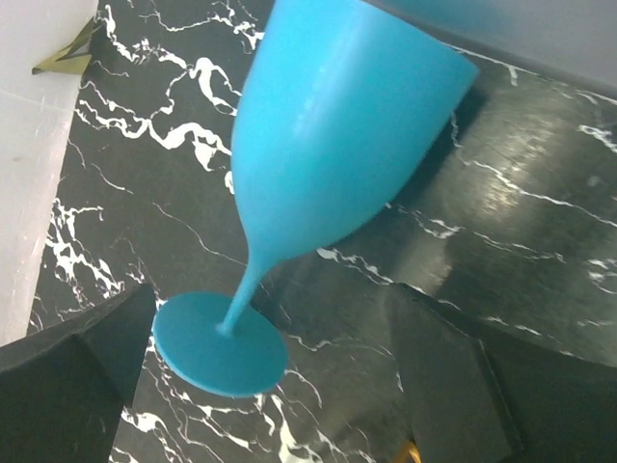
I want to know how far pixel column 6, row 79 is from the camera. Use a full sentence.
The camera is separated from pixel column 6, row 79 by 28.0 centimeters.

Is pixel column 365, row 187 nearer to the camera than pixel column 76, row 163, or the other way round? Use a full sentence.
Of pixel column 76, row 163 and pixel column 365, row 187, the shallower in depth is pixel column 365, row 187.

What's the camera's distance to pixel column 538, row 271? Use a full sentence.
From the viewpoint of this photo, pixel column 538, row 271 is 18.4 centimeters away.

